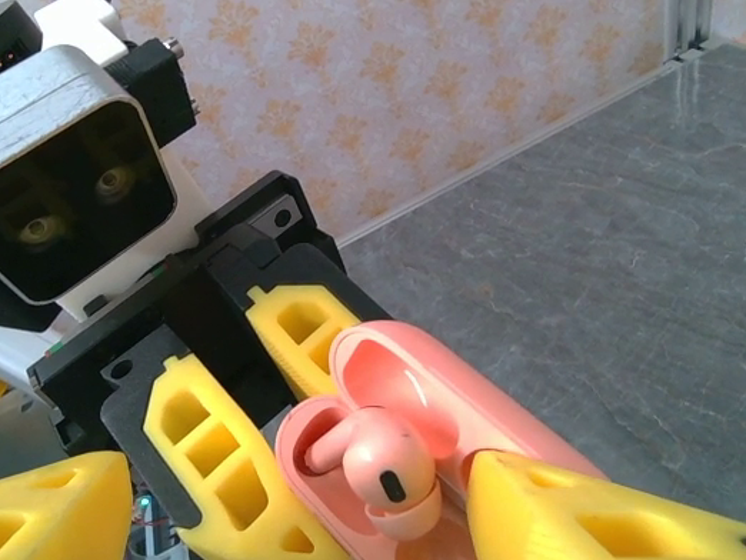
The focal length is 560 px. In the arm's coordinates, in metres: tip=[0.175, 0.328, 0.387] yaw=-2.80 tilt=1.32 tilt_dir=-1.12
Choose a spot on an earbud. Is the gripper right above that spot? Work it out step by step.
Earbud: pixel (390, 472)
Where the gripper would land: (331, 514)
Error right in the image ~ 0.015 m
Error up in the image ~ -0.001 m
Image right, in the arm's axes = (cos(yaw), sin(yaw)) = (cos(-2.80), sin(-2.80)) = (-0.942, -0.335)
Image up, in the arm's axes = (-sin(yaw), cos(yaw)) = (0.335, -0.942)
Move = error right * image right + error up * image up = 0.015 * (-0.942, -0.335) + (-0.001) * (0.335, -0.942) = (-0.014, -0.004) m
New position = tip + move = (0.175, 0.328) + (-0.014, -0.004) = (0.161, 0.324) m
Distance to move = sqrt((-0.014)**2 + (-0.004)**2) = 0.015 m
Lined up (within 0.02 m)? 0.015 < 0.02, so yes
